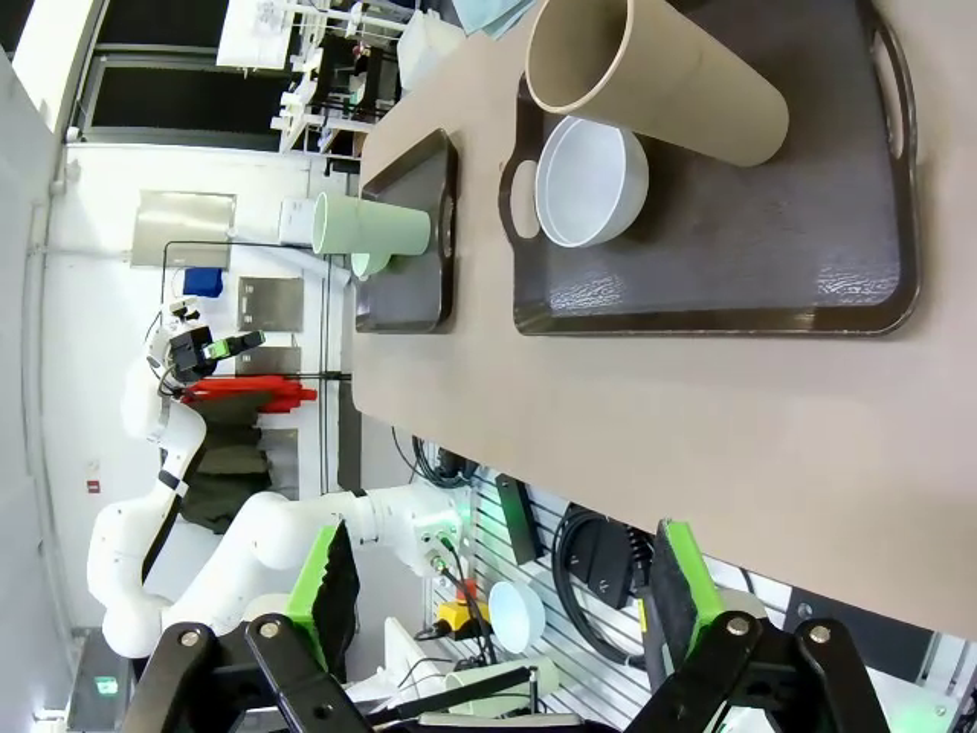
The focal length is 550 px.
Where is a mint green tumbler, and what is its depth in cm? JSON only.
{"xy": [370, 228], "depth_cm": 72.7}
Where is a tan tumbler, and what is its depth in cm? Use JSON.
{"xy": [672, 84], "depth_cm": 23.3}
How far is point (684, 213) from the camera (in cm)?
38.3
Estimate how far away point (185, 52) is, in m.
3.177
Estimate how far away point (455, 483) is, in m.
0.989
